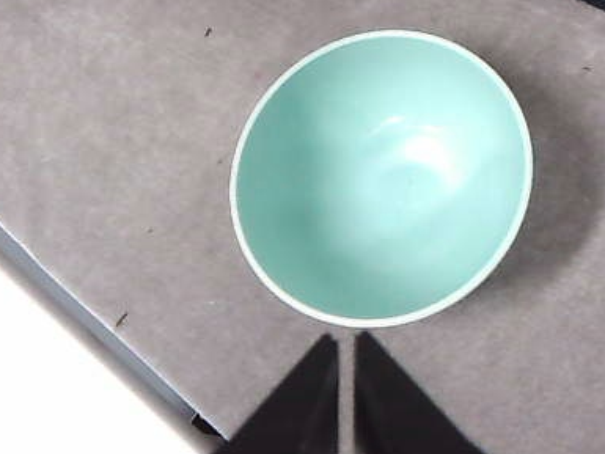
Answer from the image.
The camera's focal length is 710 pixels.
lens-to-teal bowl near (381, 176) distance (inches) ... 12.9
Distance (the point at (447, 227), the teal bowl near (381, 176)) (inches) ... 1.6
depth reading for the point at (289, 216) (inches) ... 12.6
measured depth of the point at (57, 338) (inches) ... 14.6
the point at (470, 214) to the point at (289, 216) dist (inches) ... 3.1
estimated depth of the point at (440, 316) (inches) ... 12.0
the point at (470, 214) z-depth (inches) ... 11.9
